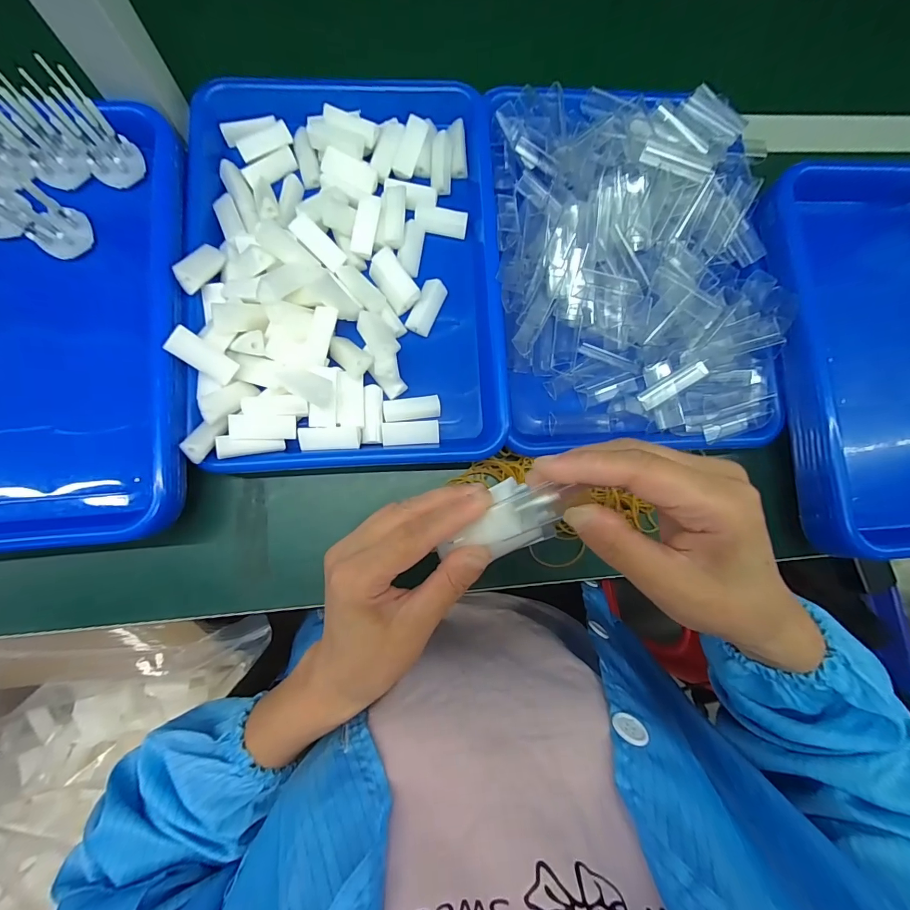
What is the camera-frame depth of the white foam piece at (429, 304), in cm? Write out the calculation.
Edges: (440, 279), (414, 333)
Physical size parallel to the image plane ≈ 5.0 cm
Size in pixels = √((440 - 414)² + (333 - 279)²) = 60 px
Focal length ≈ 420 px
Distance = focal length · physical size / size in pixels = 420 · 5.0 / 60 = 35.0 cm
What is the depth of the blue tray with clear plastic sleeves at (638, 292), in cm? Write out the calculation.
Edges: (640, 92), (640, 438)
Physical size parallel to the image plane ≈ 29.2 cm
Size in pixels = 438 - 92 = 346 px
Distance = focal length · physical size / size in pixels = 420 · 29.2 / 346 = 35.4 cm
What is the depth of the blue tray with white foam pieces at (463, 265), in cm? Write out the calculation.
Edges: (346, 82), (346, 469)
Physical size parallel to the image plane ≈ 31.5 cm
Size in pixels = 469 - 82 = 387 px
Distance = focal length · physical size / size in pixels = 420 · 31.5 / 387 = 34.2 cm
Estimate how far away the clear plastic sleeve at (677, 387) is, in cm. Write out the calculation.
Edges: (641, 406), (705, 364)
Physical size parallel to the image plane ≈ 6.1 cm
Size in pixels = √((705 - 641)² + (406 - 364)²) = 77 px
Distance = focal length · physical size / size in pixels = 420 · 6.1 / 77 = 33.3 cm
